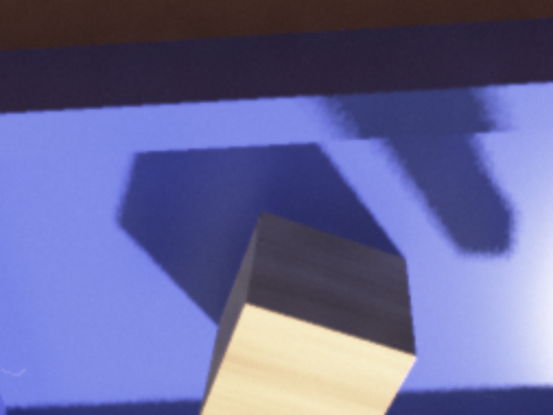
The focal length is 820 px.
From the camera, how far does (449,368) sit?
129 mm

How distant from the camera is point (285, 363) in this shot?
102 millimetres

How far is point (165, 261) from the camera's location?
0.401ft

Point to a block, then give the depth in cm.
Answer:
[309, 344], 10.0 cm

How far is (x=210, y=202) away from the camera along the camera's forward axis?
117 millimetres

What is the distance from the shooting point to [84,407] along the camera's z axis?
0.454 ft

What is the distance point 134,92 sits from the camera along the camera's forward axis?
94 mm

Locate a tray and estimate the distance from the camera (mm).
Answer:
[508,243], 116 mm

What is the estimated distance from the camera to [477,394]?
5.16 inches

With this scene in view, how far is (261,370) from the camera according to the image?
0.336ft
